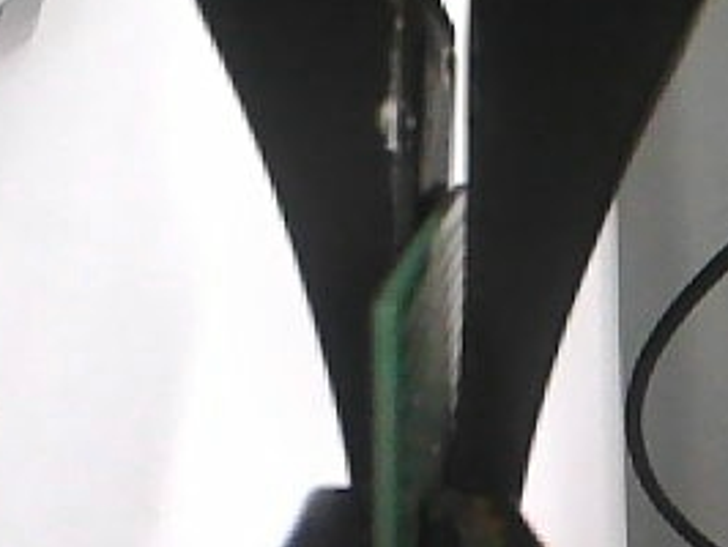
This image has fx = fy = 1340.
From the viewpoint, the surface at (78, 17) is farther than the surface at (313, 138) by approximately 10.3 inches.
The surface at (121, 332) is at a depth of 13.6 inches.
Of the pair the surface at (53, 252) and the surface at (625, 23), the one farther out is the surface at (53, 252).
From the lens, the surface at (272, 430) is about 13.4 inches away.
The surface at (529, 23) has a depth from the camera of 5.1 inches.
